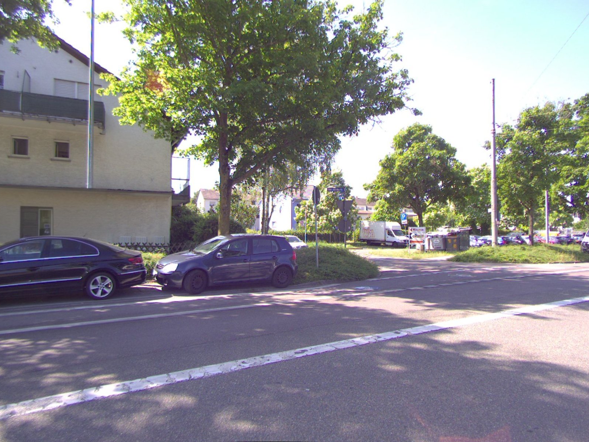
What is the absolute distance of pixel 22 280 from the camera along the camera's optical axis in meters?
7.28

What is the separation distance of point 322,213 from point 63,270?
3698 centimetres

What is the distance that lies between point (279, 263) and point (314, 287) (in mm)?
1230

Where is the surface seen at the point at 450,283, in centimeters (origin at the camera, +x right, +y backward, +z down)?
(449, -1072, 172)

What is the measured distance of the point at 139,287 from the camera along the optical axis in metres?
9.38

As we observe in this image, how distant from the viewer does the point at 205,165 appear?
53.1ft

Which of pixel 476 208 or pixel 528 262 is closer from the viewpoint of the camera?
pixel 528 262

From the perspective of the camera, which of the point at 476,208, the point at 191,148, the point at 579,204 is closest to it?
the point at 191,148

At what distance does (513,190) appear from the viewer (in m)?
22.9

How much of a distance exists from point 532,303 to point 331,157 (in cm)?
1645

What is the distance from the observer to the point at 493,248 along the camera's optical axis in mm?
21774

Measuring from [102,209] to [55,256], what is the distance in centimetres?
1007

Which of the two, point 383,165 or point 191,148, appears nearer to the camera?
point 191,148

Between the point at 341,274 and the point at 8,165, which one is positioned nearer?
the point at 341,274

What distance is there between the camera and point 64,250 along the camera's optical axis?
7779 millimetres

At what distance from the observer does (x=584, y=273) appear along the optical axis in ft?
42.6

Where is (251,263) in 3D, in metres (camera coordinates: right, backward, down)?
(-1.21, -9.97, 1.12)

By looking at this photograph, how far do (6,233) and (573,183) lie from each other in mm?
37337

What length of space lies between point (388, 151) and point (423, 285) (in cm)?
2084

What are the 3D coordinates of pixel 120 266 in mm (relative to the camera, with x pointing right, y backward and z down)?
(-4053, -8230, 1023)

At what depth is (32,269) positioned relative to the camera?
24.0 feet

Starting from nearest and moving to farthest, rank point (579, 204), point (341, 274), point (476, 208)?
point (341, 274) → point (579, 204) → point (476, 208)

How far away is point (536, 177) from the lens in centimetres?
2352
